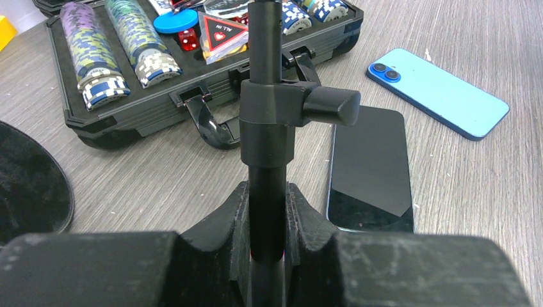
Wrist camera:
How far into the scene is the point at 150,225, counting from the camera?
23.5 centimeters from the camera.
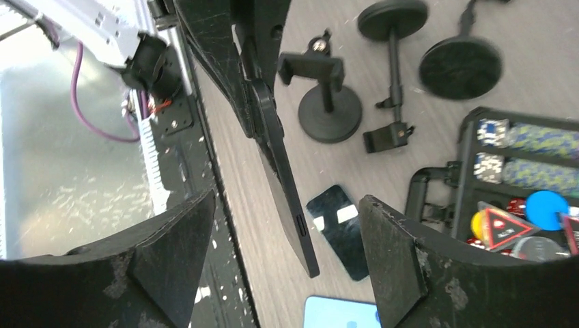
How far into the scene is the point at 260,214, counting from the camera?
51.0 centimeters from the camera.
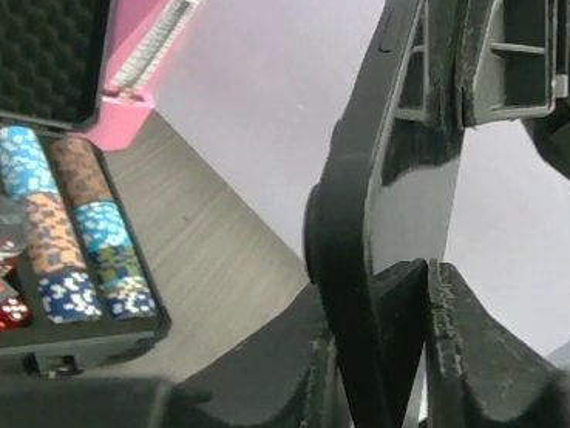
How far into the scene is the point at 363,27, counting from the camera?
78.7 centimeters from the camera.
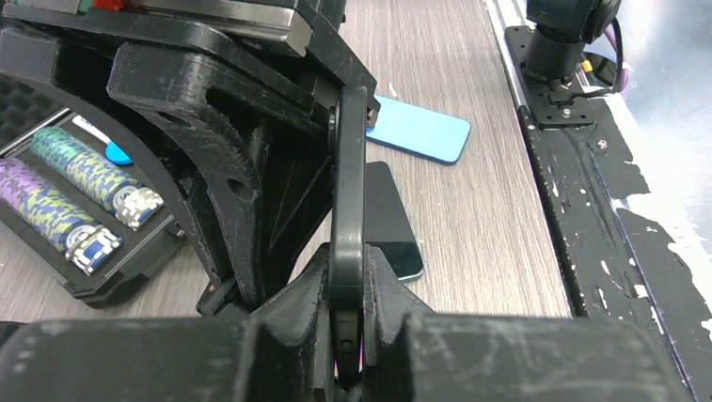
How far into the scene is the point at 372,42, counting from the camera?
60.1 centimeters from the camera.
